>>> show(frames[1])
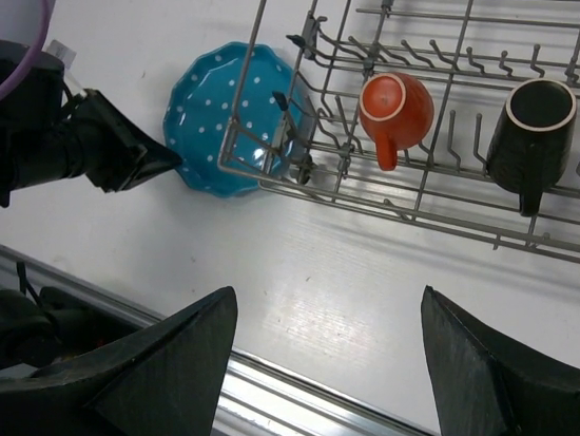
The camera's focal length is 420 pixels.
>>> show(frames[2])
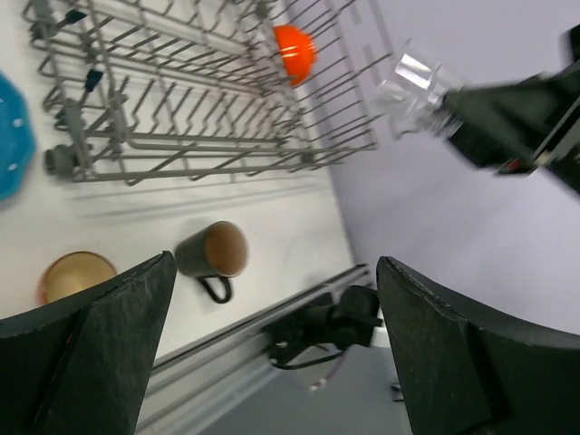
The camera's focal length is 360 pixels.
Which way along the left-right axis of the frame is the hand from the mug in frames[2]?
right

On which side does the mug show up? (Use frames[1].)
right

